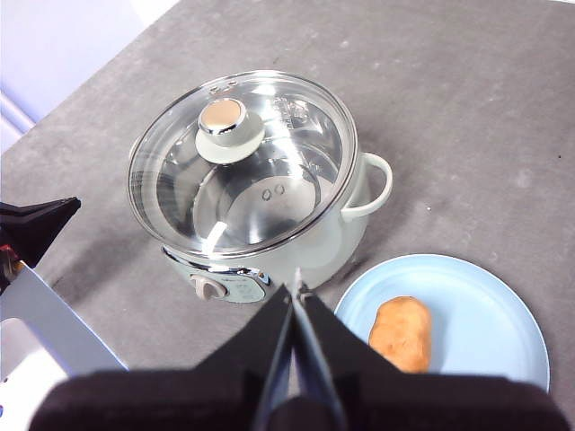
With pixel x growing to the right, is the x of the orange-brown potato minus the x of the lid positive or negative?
positive
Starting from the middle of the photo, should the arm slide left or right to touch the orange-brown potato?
right
